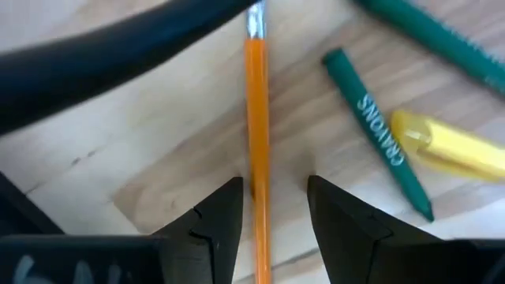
Q1. If one sentence says the green crayon is not left of centre and another says the green crayon is not right of centre, which sentence is correct, the second or the first?
A1. The first.

Q2. Is the green crayon most distant from the left or right edge of the photo?
A2. Left.

